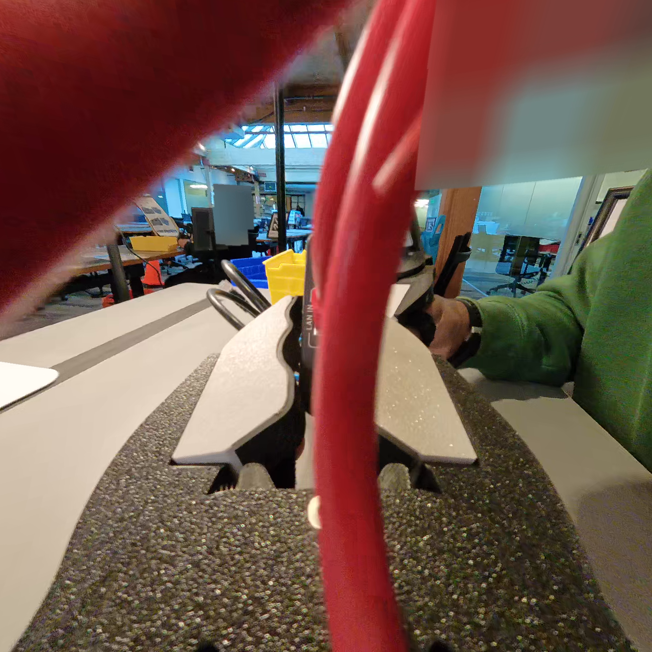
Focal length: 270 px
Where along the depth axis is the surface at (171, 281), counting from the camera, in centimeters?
About 242.6 cm.
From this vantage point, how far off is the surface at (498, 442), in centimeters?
About 6.6 cm.
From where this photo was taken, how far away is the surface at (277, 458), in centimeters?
About 7.5 cm.
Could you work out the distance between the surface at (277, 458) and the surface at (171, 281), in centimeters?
About 274.8 cm.
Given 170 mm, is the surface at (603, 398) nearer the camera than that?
No.
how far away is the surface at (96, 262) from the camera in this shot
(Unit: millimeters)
About 1690 mm.
